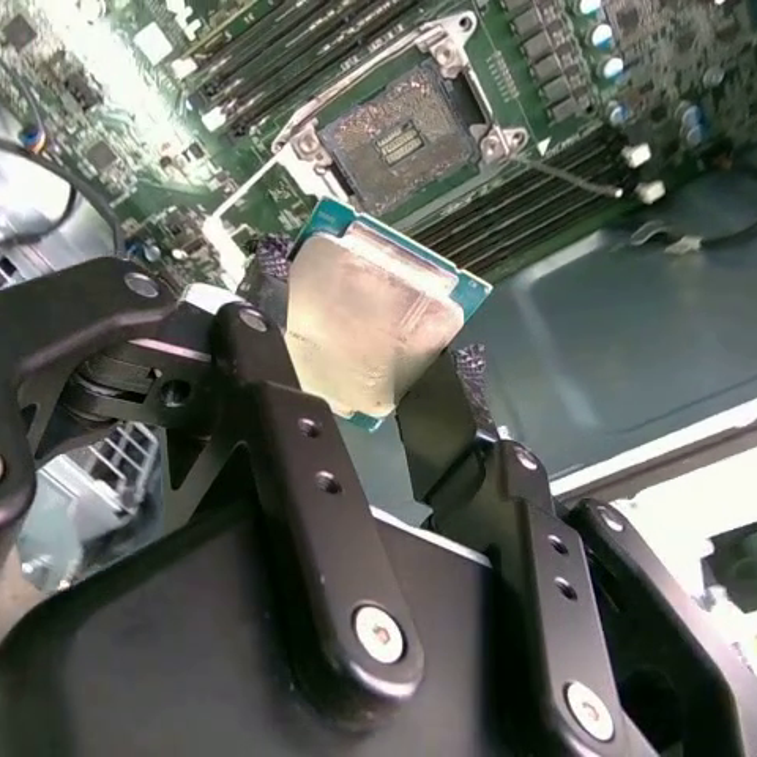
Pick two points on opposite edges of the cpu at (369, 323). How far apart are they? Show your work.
True size ≈ 4.1 cm
Opposite edges: (287, 275), (432, 360)
Apparent size = sqrt((432 - 287)^2 + (360 - 275)^2) = 168 px
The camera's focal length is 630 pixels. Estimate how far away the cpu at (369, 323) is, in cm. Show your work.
Distance = focal length * true size / apparent size = 630 * 4.1 / 168 = 15.4 cm
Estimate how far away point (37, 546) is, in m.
0.307
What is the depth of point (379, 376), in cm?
15.5
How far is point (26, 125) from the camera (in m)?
0.289
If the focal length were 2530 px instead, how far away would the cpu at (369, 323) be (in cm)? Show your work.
Distance = focal length * true size / apparent size = 2530 * 4.1 / 168 = 61.7 cm
